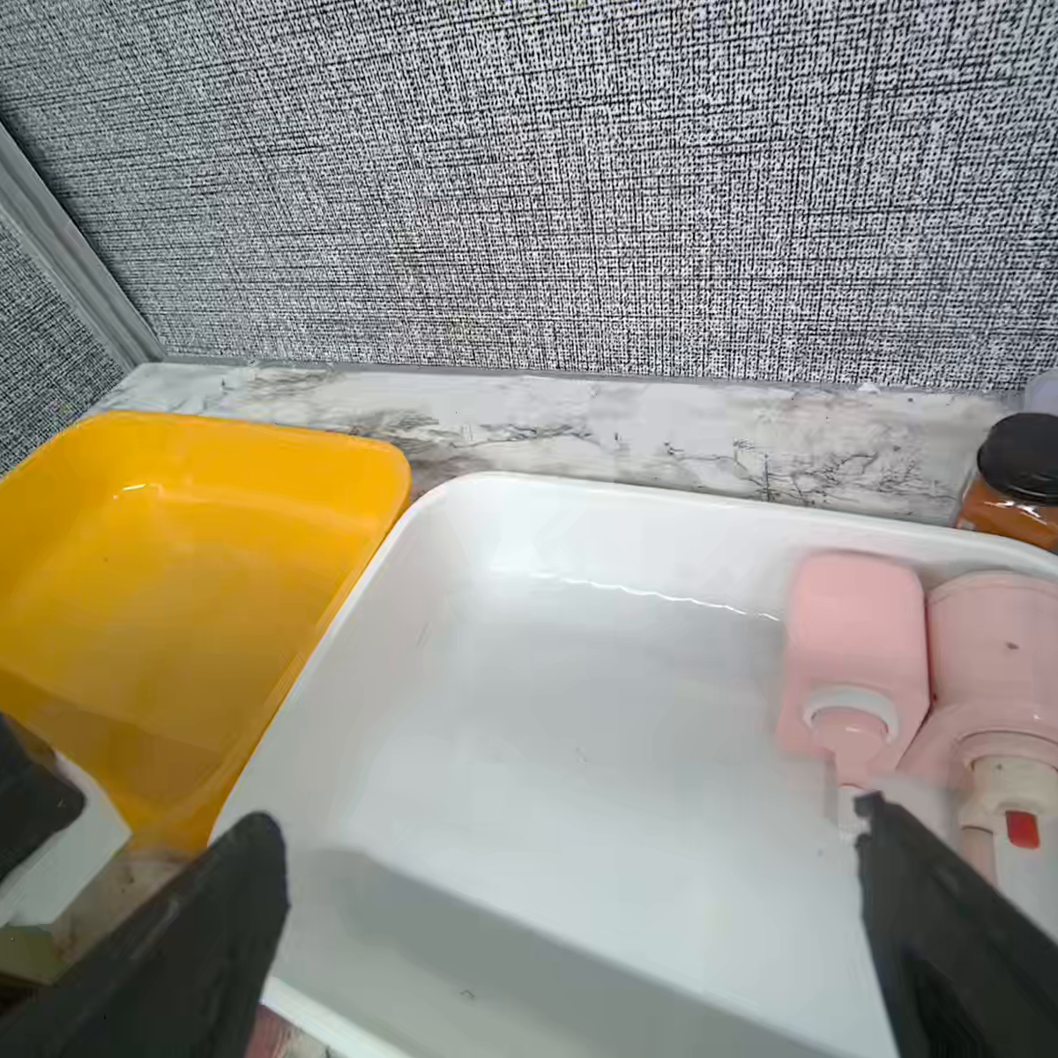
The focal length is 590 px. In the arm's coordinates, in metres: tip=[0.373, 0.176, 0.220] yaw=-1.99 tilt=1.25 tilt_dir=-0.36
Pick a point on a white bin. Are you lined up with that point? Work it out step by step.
White bin: at (575, 865)
Going straight down, the gripper lands at: (660, 1032)
Offset right in the image ≈ -0.035 m
Offset up in the image ≈ 0.059 m
Image right, in the arm's axes = (cos(yaw), sin(yaw)) = (cos(-1.99), sin(-1.99)) = (-0.407, -0.913)
Image up, in the arm's axes = (-sin(yaw), cos(yaw)) = (0.913, -0.407)
Move = offset right × image right + offset up × image up = -0.035 × (-0.407, -0.913) + 0.059 × (0.913, -0.407) = (0.068, 0.008) m
New position = tip + move = (0.373, 0.176) + (0.068, 0.008) = (0.441, 0.184) m
Distance to move = √(0.068² + 0.008²) = 0.068 m
Lined up (within 0.02 m)? 0.068 ≥ 0.02, so no
